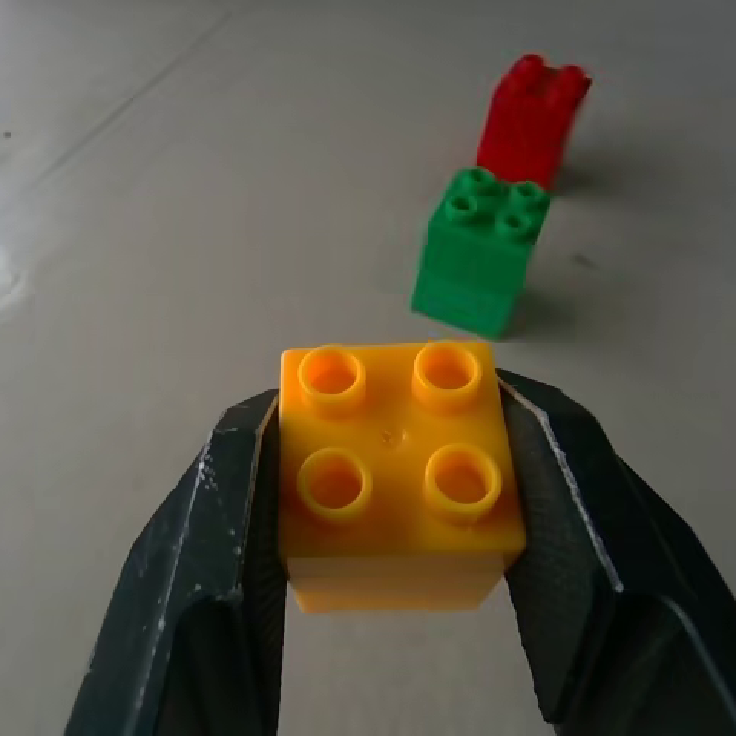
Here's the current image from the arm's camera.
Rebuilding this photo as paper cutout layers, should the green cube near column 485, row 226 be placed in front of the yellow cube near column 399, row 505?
no
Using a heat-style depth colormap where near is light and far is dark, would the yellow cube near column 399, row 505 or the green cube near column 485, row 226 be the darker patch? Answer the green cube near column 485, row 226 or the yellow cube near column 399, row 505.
the green cube
